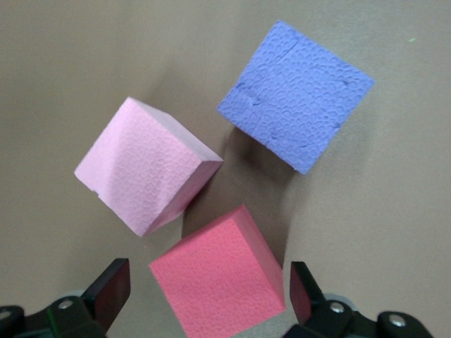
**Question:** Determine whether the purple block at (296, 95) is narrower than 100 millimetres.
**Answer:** Yes

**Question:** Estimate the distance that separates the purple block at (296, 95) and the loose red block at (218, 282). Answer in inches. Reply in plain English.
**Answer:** Straight-line distance, the purple block at (296, 95) to the loose red block at (218, 282): 4.4 inches.

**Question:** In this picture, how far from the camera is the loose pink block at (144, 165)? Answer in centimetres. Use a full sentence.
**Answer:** In camera coordinates, the loose pink block at (144, 165) has a depth of 15.9 centimetres.

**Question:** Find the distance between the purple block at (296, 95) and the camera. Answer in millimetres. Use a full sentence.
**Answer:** The purple block at (296, 95) appears at a camera distance of 145 millimetres.

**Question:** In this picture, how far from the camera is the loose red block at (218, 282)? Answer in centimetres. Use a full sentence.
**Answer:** In this image, the depth of the loose red block at (218, 282) is roughly 15.6 centimetres.

